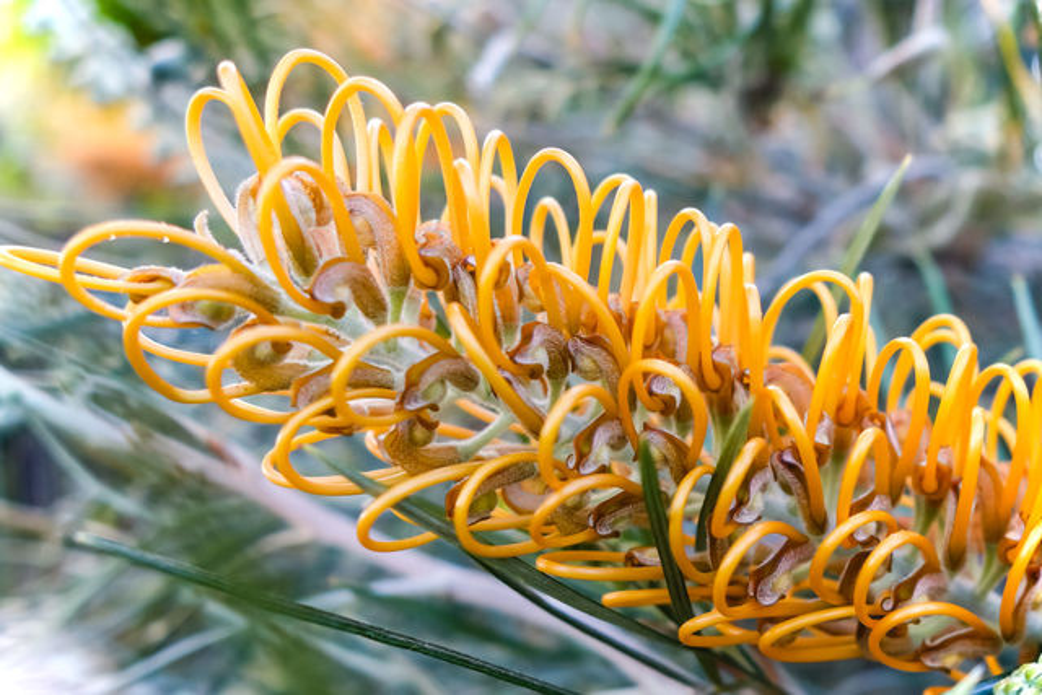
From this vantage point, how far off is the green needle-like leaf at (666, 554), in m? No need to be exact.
0.17 m
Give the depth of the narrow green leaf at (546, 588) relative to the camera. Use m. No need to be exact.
0.17 m
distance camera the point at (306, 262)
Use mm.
178 mm
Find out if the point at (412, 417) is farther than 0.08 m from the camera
Yes
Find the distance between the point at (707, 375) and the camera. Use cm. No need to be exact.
19 cm
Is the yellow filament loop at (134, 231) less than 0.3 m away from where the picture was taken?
Yes
